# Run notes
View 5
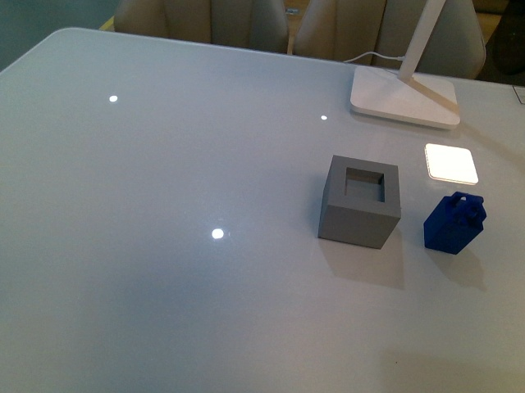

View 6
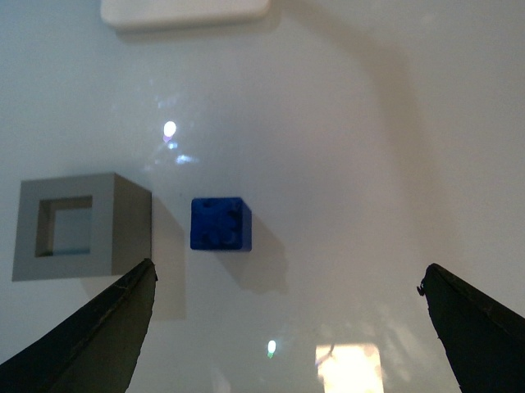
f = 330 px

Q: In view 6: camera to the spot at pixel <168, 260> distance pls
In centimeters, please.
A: approximately 35.0 centimeters
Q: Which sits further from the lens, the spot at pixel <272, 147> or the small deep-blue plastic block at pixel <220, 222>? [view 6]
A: the spot at pixel <272, 147>
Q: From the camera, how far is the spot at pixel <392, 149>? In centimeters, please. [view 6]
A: approximately 36.5 centimeters
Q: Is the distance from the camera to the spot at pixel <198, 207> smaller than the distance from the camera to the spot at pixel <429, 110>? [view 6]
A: yes
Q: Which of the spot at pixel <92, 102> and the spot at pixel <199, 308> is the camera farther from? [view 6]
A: the spot at pixel <92, 102>
